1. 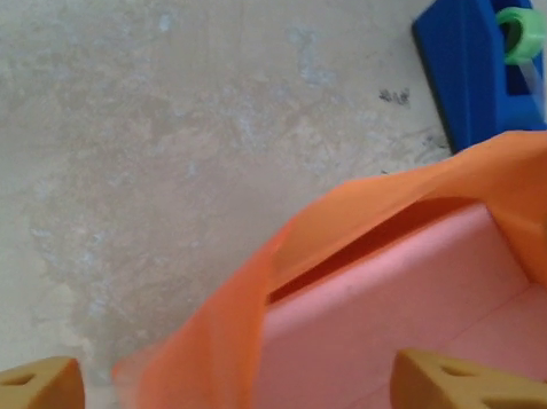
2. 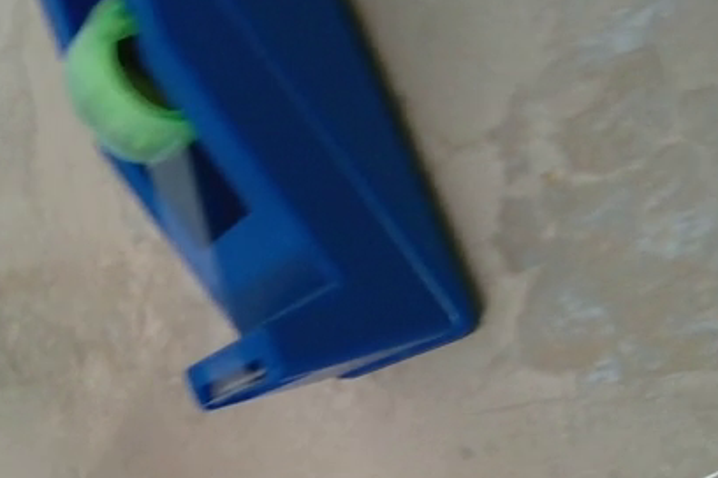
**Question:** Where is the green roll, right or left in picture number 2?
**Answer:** Left.

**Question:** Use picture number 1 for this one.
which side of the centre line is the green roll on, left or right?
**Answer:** Right.

